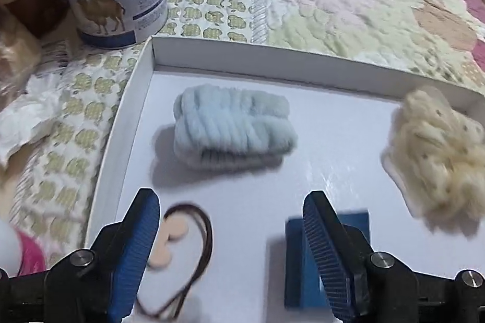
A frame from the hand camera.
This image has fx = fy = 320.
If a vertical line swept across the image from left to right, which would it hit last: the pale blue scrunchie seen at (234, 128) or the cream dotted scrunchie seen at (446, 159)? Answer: the cream dotted scrunchie
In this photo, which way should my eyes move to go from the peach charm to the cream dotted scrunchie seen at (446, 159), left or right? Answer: right
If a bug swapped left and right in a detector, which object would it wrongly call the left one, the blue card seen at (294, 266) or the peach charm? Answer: the blue card
